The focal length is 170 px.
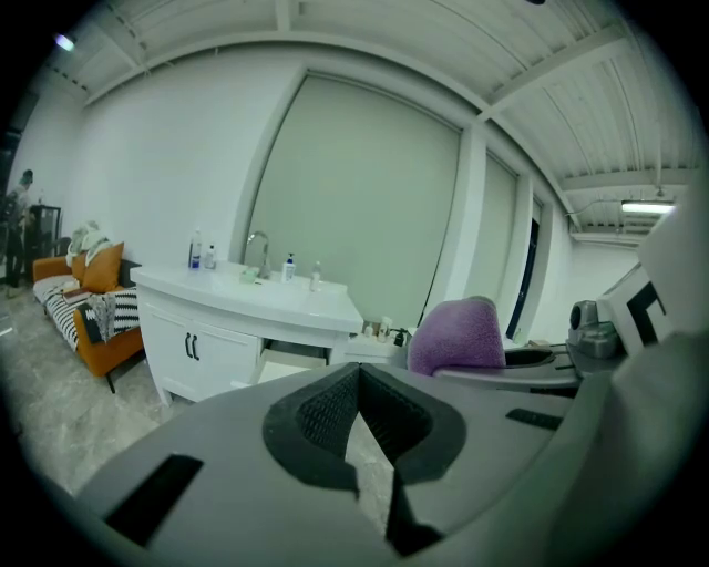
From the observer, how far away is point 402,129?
1086 mm

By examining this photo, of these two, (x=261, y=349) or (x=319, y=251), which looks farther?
(x=319, y=251)

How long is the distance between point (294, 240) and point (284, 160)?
0.596m

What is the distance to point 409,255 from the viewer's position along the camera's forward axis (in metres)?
1.314

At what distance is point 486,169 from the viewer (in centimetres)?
131.2

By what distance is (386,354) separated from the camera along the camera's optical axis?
121.1cm

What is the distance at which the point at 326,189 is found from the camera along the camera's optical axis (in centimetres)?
108.0

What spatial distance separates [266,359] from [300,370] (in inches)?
5.74

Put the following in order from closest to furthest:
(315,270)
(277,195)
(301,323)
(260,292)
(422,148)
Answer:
(301,323)
(260,292)
(315,270)
(277,195)
(422,148)

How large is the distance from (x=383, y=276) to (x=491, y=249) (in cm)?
127.3

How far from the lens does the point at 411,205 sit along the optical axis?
123.5 centimetres

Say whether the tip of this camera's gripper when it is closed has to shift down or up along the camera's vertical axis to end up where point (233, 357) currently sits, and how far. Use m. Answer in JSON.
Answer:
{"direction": "down", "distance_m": 0.244}

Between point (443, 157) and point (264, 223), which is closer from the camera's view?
point (264, 223)

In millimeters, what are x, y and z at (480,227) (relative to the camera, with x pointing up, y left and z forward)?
(543, -1236, 1402)

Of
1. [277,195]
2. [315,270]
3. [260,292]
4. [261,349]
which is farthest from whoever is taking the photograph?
[277,195]

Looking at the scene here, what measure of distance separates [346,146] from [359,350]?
1.511 metres

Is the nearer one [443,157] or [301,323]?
[301,323]

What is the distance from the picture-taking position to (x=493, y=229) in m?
1.447

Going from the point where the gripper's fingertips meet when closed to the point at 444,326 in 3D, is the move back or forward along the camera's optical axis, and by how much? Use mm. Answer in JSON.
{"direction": "forward", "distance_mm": 20}

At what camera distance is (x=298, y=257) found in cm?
113.3

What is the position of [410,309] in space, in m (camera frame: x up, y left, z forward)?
(-0.245, -0.475, 1.417)

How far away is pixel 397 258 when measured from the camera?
1.296 meters

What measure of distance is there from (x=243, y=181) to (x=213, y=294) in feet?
2.495

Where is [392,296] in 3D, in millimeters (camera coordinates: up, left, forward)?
(-120, -299, 1353)

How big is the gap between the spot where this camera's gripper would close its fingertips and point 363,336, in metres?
1.184

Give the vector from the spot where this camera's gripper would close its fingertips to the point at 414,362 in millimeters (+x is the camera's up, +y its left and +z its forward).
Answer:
(-18, -43, 24)

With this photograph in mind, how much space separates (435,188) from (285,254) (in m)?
1.336
